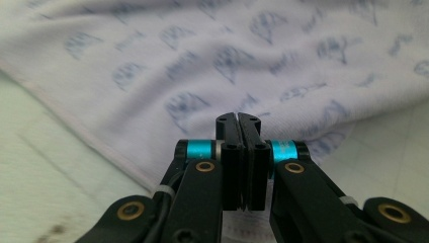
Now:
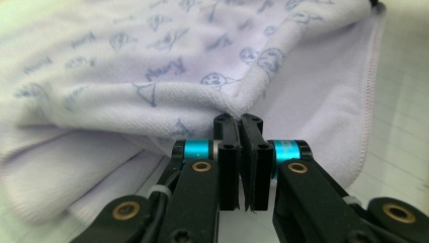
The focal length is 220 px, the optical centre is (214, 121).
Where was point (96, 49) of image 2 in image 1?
out of view
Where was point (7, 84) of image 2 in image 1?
[11, 18]
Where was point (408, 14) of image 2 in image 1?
out of view
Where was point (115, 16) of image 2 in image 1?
out of view
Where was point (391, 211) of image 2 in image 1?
on the gripper
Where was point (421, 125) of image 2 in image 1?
out of view
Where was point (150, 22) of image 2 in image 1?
out of view
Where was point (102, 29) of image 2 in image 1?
out of view
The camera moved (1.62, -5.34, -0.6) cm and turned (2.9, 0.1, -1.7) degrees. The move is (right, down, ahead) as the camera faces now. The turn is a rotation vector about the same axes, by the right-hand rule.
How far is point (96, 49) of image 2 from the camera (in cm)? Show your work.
Same point in image 1: out of view, so can't triangulate
Depth: about 23.9 cm
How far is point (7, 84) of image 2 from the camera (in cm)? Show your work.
Same point in image 1: (11, 18)
Lens distortion: small
Corrected for the turn = (11, 18) rotated by (-2.9, -0.1, 1.7) degrees = (18, 25)
Disparity in y = 25 - 84 = -59 px
Pixels from centre = 25 - 121 = -96 px
Depth = (focal length * move down - pixels from centre * move ahead) / disparity = (220 * (-5.34) - (-96) * (-0.6)) / (-59) = (-1174.8 - 57.6) / (-59) = -1232.4 / (-59) = 20.9 cm
